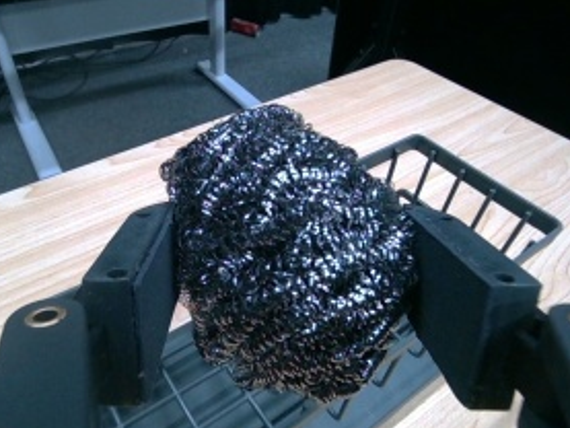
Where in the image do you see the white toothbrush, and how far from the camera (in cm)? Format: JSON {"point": null, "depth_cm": null}
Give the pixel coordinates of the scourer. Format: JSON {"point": [287, 243]}
